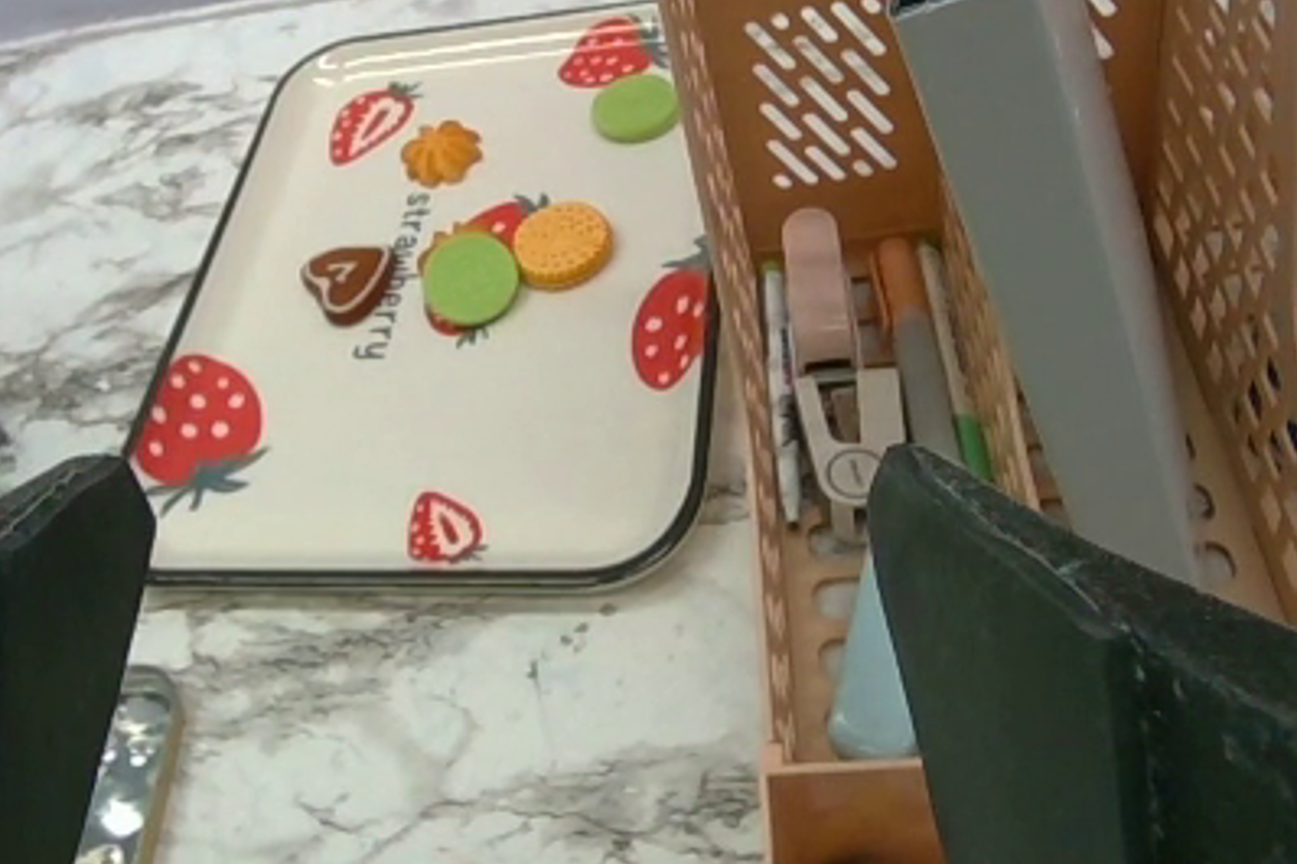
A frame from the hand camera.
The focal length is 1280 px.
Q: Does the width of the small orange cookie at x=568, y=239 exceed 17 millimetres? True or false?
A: True.
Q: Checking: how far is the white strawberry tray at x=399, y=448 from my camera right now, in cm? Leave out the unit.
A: 55.1
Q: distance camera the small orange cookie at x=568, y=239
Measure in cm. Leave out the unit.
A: 59.4
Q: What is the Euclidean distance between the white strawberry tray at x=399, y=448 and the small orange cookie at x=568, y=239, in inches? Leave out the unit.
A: 4.9
